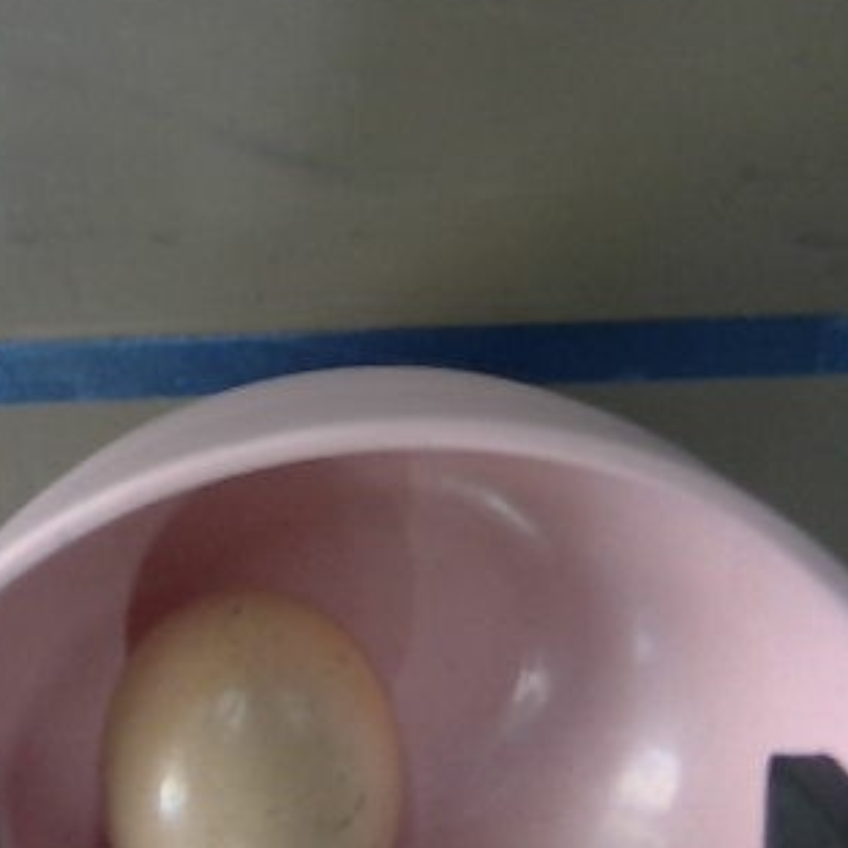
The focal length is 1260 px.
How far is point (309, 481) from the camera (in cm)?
17.6
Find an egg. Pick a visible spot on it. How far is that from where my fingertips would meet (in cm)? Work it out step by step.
Where the fingertips would meet: pixel (372, 787), depth ≈ 16.0 cm
Egg: pixel (252, 740), depth ≈ 16.9 cm
Ahead = object depth − fingertip depth = 16.9 − 16.0 = 0.9 cm
Right of the fingertips ≈ -1.5 cm
Down from the fingertips ≈ -0.3 cm
Distance = √(ahead² + right² + down²) = √(0.9² + (-1.5)² + (-0.3)²) = 1.8 cm
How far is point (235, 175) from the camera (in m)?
0.169
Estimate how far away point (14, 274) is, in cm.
17.3
